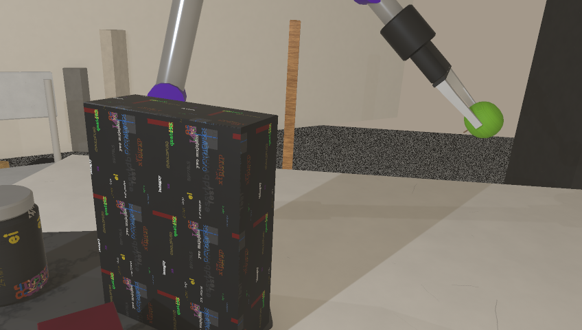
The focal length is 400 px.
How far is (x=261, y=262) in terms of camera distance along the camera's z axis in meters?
0.37

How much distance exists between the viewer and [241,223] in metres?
0.32

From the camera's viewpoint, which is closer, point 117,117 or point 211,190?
point 211,190

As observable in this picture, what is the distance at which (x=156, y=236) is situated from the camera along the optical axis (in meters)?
0.36

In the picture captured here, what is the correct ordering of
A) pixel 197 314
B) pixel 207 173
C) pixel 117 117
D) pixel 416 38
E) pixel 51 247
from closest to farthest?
pixel 207 173, pixel 117 117, pixel 197 314, pixel 51 247, pixel 416 38

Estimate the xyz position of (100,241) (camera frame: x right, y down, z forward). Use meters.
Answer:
(-0.188, 0.075, 0.398)

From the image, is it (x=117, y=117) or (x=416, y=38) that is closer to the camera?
(x=117, y=117)

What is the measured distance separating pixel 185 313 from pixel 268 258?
0.298 ft

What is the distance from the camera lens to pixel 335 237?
1.978 ft

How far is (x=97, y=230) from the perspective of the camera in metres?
0.40

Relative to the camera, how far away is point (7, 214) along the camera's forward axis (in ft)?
1.29

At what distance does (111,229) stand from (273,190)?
0.16 m

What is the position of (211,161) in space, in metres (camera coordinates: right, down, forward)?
(-0.062, -0.003, 0.314)

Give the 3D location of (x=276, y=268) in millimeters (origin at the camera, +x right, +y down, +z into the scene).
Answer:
(-18, 132, 516)

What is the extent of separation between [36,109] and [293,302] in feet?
5.41

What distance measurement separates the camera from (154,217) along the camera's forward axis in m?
0.36

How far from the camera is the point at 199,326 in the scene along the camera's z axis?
371mm

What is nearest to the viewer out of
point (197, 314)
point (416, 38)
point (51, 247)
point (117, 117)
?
point (117, 117)

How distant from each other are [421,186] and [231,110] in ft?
1.90

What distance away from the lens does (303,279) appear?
0.50 m

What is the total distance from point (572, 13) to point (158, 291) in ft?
7.40

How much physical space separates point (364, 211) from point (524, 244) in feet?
0.81
